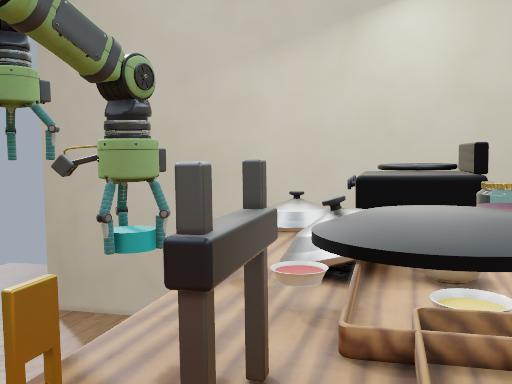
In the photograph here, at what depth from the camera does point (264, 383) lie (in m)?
0.56

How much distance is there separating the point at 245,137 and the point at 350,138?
61.9cm

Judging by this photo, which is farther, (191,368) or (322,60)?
(322,60)

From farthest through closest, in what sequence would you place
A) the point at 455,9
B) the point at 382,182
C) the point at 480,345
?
the point at 455,9 > the point at 382,182 > the point at 480,345

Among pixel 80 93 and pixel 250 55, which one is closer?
pixel 250 55

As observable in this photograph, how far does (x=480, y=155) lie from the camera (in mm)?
1789

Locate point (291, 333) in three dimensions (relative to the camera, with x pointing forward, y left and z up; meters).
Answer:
(0.718, -0.052, -0.208)

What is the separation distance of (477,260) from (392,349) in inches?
16.65

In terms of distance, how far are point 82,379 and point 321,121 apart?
2374mm

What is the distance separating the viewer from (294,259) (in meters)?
1.05

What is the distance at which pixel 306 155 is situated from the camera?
283.2 centimetres

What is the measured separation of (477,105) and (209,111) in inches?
59.19

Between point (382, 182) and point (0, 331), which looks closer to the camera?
point (382, 182)

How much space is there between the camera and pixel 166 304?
86.7 cm

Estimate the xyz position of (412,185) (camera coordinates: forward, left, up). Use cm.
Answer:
(184.0, -59.0, 2.5)

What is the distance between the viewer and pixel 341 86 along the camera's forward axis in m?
2.75

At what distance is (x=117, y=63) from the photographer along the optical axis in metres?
0.63

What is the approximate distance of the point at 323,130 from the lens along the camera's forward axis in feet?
9.17

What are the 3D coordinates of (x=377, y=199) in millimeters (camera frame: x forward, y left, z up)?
(1878, -467, -29)

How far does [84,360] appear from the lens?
24.92 inches

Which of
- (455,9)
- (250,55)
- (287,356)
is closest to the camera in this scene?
(287,356)

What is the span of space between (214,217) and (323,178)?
0.71 m

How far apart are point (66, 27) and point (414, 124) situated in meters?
2.37
